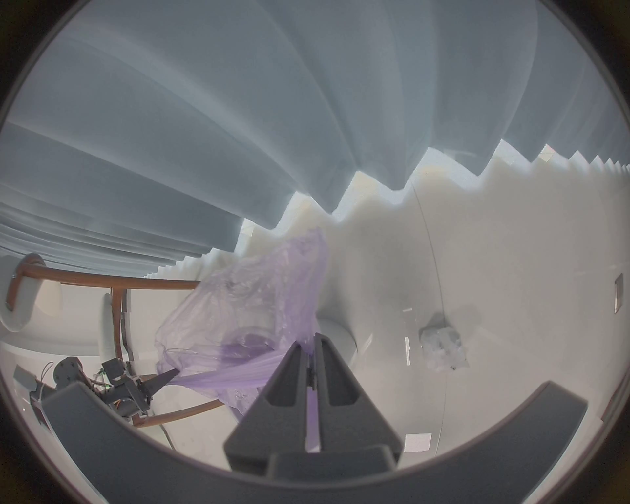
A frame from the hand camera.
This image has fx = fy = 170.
Could you figure out which of the surface at [395, 223] and the surface at [424, 113] is farther away?
The surface at [395, 223].

Could you figure out which of the surface at [404, 220] and the surface at [324, 102] is farther away?
The surface at [404, 220].

Could you figure out which of the surface at [404, 221] and the surface at [411, 160] is farther away?
The surface at [404, 221].

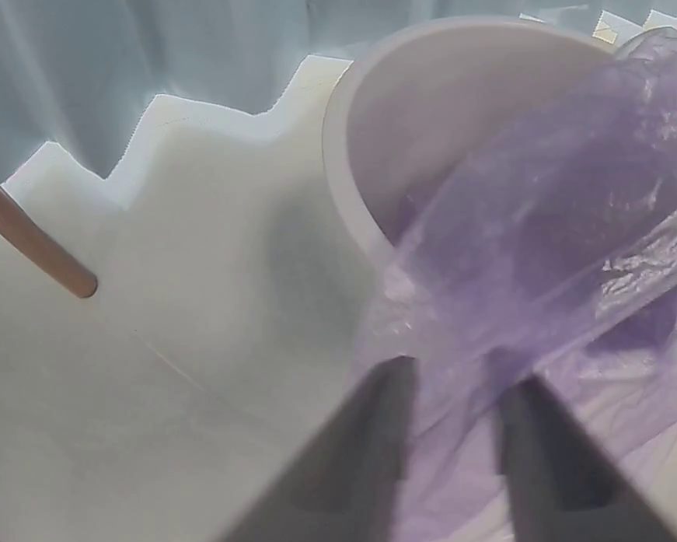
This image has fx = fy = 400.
Could you figure out which of the surface at [159, 391] and the surface at [340, 102] is farther away?
The surface at [159, 391].

Could you figure out which of the surface at [400, 55] and the surface at [261, 92] is farther away?
The surface at [261, 92].

Could you figure out which of the surface at [221, 413] and the surface at [483, 37] is farther away?
The surface at [221, 413].

